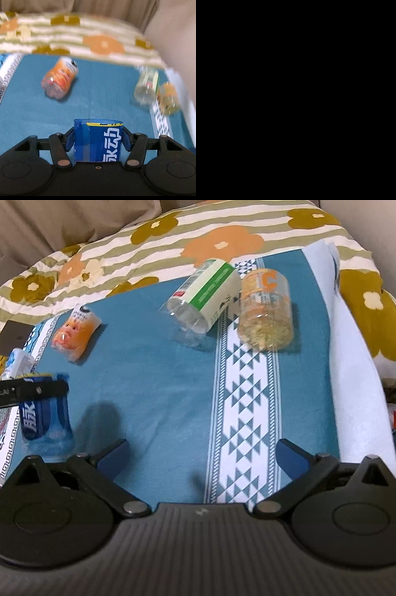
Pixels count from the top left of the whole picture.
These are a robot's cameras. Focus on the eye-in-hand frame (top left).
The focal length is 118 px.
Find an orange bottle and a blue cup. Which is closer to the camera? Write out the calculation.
Orange bottle: at (60, 78), depth ≈ 22.3 cm
Blue cup: at (98, 139), depth ≈ 11.7 cm
Compare the depths: 11.7 < 22.3
Closer: blue cup
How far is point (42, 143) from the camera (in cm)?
9.2
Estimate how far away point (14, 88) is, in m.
0.251
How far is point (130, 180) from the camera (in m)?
0.047
